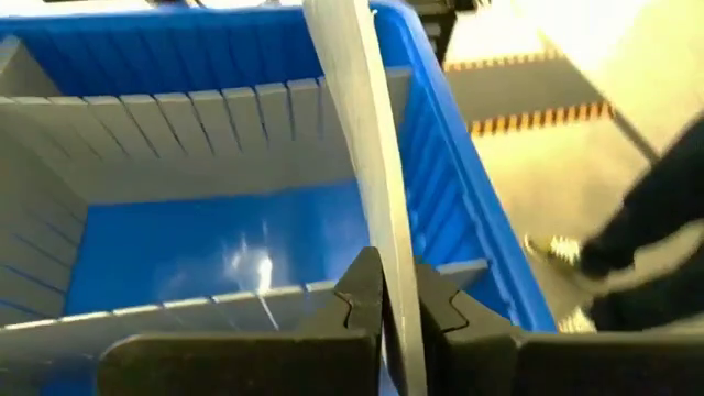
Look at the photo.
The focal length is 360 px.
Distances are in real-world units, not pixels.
**Distance from the spot at pixel 428,343 to the spot at pixel 642,367? Tell me briefly.**
Roughly 0.035 meters in a straight line.

**What distance is the spot at pixel 428,343 from the camera at? Tell me briefly.**
0.066 meters.

**is the camera less than 0.01 meters away from the spot at pixel 152,342
Yes or no?**
No.

**In this picture, how far from the camera is the spot at pixel 328,345? Tell me briefly.**
About 0.035 meters.

**I want to know how far the spot at pixel 328,345 is from the spot at pixel 152,342. Tell me briefly.**
Estimated: 0.017 meters.

**Does the spot at pixel 205,365 appear closer to the camera than the spot at pixel 190,18 in this picture? Yes or no?**
Yes.

**Estimate the real-world distance between the spot at pixel 205,365 and the spot at pixel 190,18. Tell me briefly.**
The distance is about 0.407 meters.

